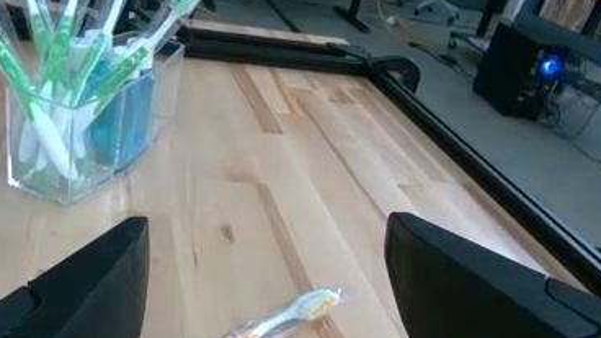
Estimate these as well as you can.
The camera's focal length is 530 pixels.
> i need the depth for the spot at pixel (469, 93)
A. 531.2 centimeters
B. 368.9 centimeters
B
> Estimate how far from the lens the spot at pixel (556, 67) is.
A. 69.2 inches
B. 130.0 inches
B
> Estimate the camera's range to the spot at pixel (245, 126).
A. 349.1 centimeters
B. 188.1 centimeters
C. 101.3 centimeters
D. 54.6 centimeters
D
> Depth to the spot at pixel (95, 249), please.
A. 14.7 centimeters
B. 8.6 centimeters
B
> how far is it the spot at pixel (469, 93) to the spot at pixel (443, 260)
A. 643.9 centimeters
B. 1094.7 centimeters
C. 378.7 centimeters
C
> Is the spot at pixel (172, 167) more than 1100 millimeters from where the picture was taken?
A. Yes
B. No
B
